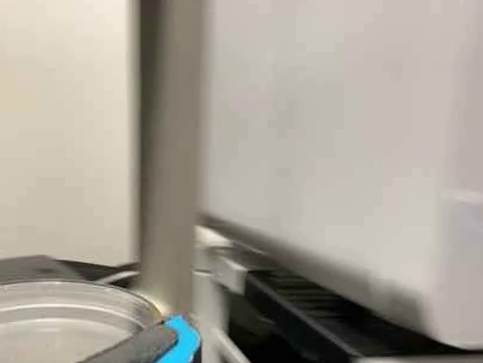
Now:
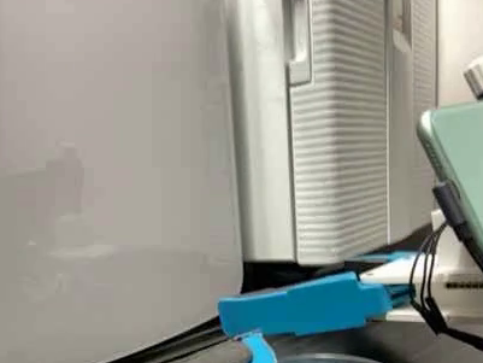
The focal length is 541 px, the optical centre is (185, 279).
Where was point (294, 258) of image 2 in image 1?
out of view
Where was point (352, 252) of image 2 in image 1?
out of view
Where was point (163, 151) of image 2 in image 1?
out of view
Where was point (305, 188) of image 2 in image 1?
out of view
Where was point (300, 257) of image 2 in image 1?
out of view
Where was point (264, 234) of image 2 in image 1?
out of view
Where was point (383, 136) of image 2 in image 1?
out of view
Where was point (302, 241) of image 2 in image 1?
out of view
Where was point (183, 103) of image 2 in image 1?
out of view
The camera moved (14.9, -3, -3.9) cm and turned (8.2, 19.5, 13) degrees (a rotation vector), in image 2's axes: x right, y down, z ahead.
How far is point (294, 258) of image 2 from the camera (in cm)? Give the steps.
In image 1: out of view, so can't triangulate
Estimated depth ≈ 49.3 cm
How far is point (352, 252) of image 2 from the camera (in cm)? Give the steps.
In image 1: out of view, so can't triangulate
Estimated depth ≈ 49.0 cm
